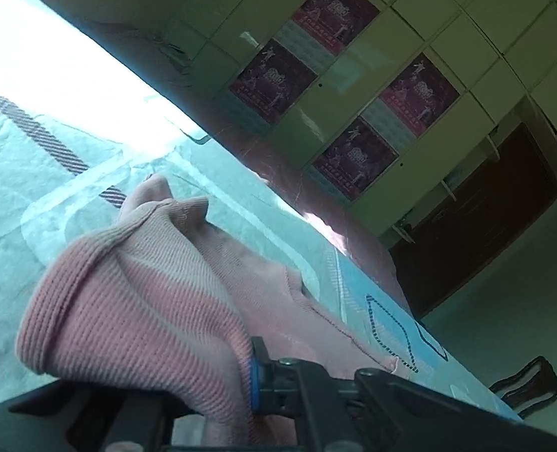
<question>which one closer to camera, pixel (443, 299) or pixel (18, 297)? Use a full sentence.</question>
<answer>Of pixel (443, 299) and pixel (18, 297), the lower depth value goes to pixel (18, 297).</answer>
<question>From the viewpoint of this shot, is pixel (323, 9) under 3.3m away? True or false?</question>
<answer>True</answer>
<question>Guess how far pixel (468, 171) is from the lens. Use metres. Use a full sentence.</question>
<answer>Measured from the camera, pixel (468, 171) is 2.81m away.</answer>
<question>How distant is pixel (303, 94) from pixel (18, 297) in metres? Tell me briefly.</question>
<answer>Straight-line distance, pixel (18, 297) to pixel (303, 94): 2.35m.</answer>
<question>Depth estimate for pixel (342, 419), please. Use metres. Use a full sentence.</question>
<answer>Seen from the camera, pixel (342, 419) lies at a depth of 0.07m.</answer>
